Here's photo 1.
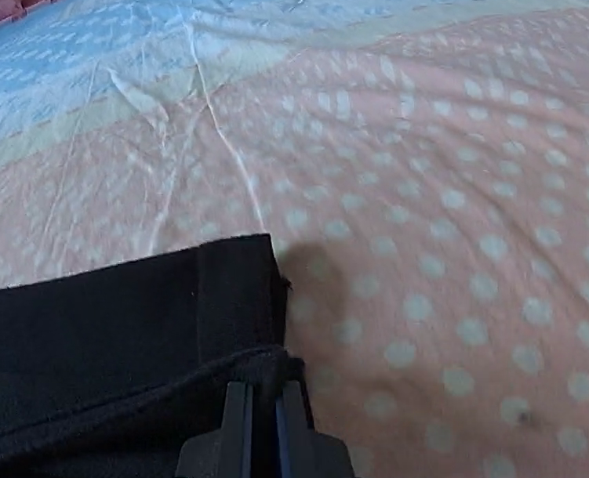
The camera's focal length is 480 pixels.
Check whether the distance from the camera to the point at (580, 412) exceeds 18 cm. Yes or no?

no

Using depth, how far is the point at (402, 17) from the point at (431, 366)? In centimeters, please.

My estimate is 35.5 cm.

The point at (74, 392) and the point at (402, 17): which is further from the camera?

My answer is the point at (402, 17).

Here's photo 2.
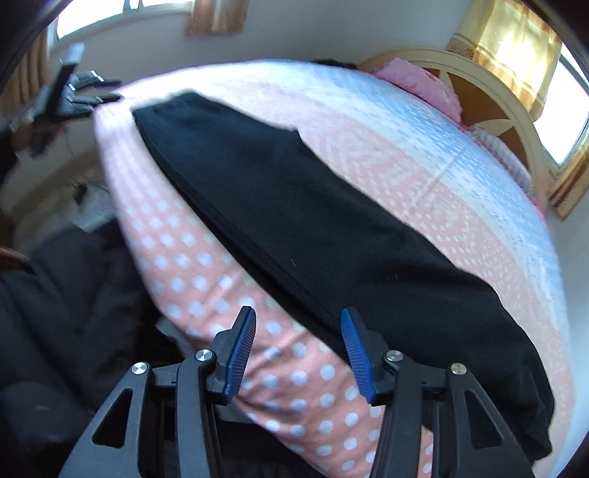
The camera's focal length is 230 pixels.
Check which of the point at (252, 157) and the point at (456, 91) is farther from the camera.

The point at (456, 91) is farther.

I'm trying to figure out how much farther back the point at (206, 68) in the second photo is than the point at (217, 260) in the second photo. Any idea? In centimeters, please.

It's 32.3 cm farther away.

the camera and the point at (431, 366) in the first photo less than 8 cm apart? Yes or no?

no

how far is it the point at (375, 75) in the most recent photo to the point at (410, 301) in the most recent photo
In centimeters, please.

~155.1 cm

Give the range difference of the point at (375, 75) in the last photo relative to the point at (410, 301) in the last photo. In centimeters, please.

89.6 cm more distance.

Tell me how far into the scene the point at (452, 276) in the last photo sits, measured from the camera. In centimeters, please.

I'd say 18.7 cm.

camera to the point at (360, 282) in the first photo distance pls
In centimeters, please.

The depth is 17.8 cm.

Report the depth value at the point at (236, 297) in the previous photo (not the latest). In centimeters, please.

Roughly 16.1 cm.

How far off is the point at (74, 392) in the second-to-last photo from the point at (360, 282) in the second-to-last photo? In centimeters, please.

approx 11.0 cm

